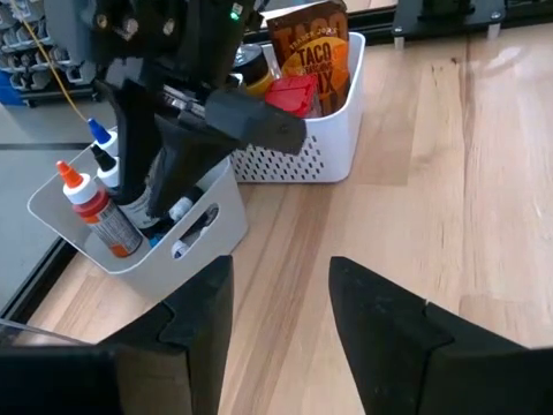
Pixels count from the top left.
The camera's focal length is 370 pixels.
(1) Is it the point at (439,176) or the point at (413,125) that's farther from the camera?
Solution: point at (413,125)
(2) Quick check: how far is the point at (439,176) from the point at (449,221) in inches?
Solution: 2.1
(3) So how far is the point at (61,118) from the point at (413,125) in inches?
Solution: 118.4
